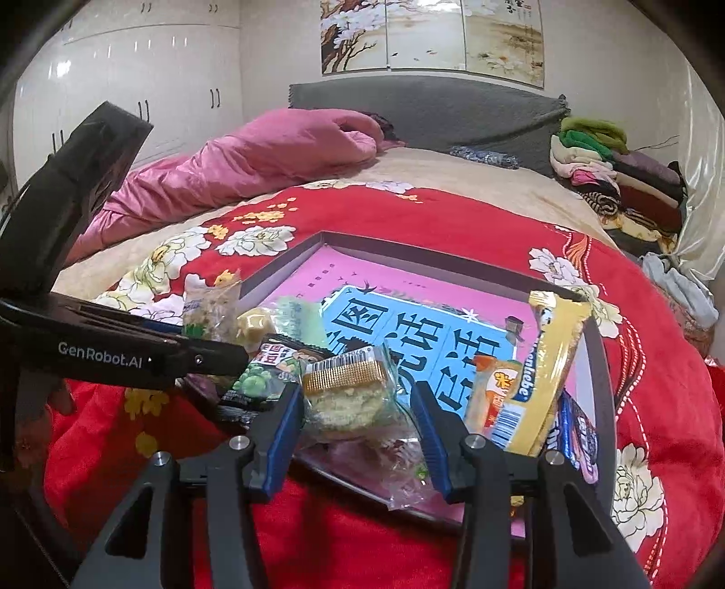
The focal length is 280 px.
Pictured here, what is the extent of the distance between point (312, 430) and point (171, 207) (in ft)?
2.34

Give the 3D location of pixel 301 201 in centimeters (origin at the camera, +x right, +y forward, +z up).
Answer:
(-11.0, 49.1, 22.0)

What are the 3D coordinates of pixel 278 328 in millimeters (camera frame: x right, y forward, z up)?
(-57, 192, -8)

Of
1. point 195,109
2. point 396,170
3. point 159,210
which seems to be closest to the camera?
point 159,210

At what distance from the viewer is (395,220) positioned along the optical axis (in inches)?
16.58

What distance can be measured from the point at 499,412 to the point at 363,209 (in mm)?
416

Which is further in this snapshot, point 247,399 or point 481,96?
point 481,96

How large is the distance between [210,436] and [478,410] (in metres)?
0.16

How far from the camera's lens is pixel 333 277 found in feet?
0.93

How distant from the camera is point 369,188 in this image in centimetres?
54.6

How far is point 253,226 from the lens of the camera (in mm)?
389

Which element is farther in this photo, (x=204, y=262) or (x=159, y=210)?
(x=159, y=210)

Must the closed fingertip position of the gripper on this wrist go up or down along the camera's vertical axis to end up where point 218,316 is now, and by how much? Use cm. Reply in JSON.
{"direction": "up", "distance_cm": 3.7}

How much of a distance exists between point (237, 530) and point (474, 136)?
6.750 ft

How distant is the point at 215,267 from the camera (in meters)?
0.29

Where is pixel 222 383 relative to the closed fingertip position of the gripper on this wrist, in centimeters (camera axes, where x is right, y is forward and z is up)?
(-8.2, 1.7, -0.2)

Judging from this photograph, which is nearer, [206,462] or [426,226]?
[206,462]

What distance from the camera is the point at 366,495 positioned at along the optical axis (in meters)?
0.10

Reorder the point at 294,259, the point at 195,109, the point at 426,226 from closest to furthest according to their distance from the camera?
the point at 294,259, the point at 426,226, the point at 195,109

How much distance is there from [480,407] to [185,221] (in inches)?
28.29

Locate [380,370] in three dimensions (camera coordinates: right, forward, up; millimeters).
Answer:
(8, 110, -21)

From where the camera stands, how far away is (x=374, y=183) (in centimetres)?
57.8

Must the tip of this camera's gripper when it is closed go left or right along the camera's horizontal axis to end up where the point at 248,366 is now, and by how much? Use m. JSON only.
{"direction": "left", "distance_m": 0.063}

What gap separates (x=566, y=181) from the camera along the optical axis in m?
1.14

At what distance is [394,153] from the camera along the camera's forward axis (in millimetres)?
1327

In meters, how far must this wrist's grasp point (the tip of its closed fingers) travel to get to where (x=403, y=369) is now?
0.07

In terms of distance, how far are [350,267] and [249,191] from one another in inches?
20.57
